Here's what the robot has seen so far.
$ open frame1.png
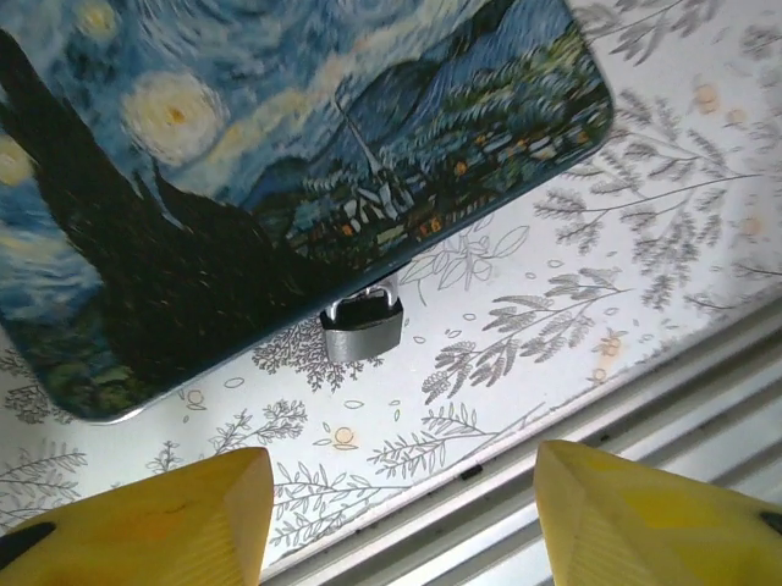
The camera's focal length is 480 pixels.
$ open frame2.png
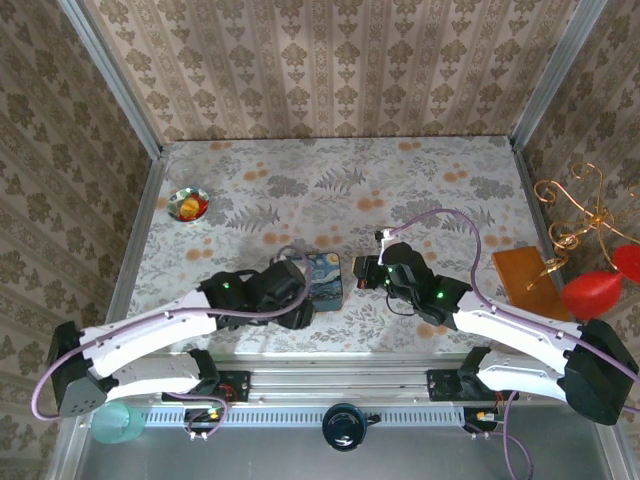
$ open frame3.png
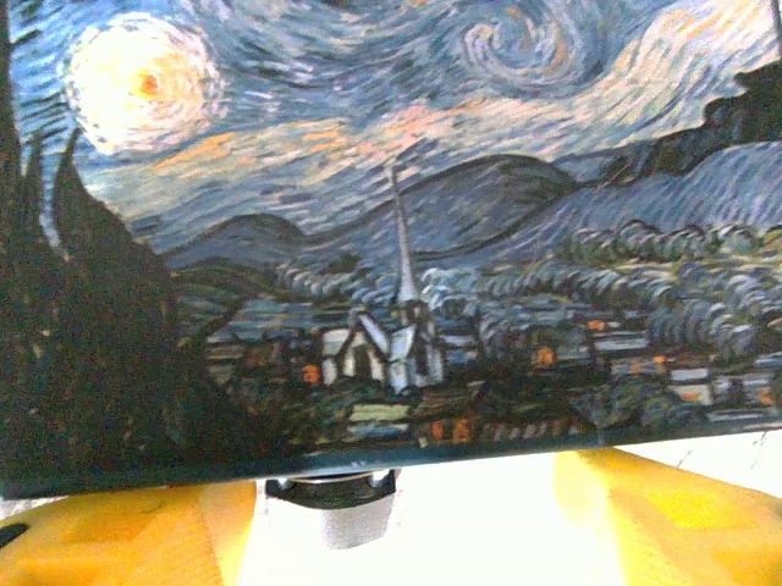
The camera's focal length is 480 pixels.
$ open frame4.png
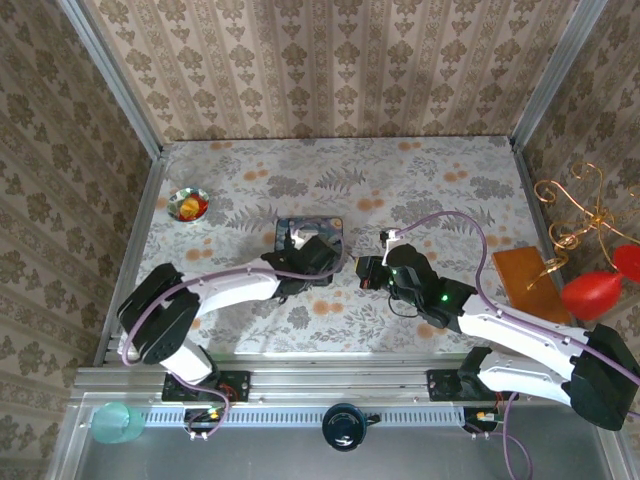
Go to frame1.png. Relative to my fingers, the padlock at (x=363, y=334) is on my left.
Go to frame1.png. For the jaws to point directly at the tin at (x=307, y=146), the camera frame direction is up.
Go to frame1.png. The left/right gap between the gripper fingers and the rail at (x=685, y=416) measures 14 centimetres right.
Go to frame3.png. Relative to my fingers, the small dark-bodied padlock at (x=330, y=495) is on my left.
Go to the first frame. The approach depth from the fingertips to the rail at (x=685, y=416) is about 12 centimetres.
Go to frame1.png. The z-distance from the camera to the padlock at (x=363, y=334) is 18 centimetres.
